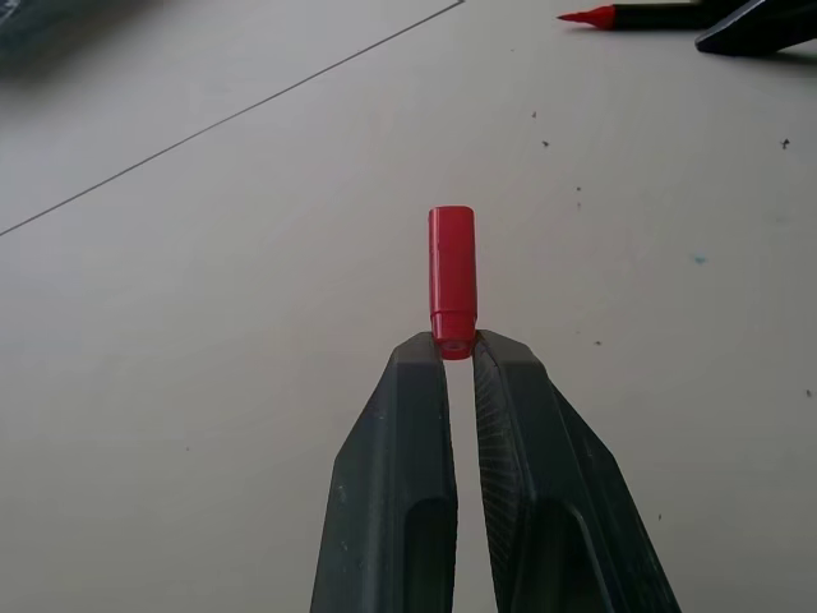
[INFO] the cap z distance from camera (metres): 0.101
[INFO] the cap overall length (metres): 0.032
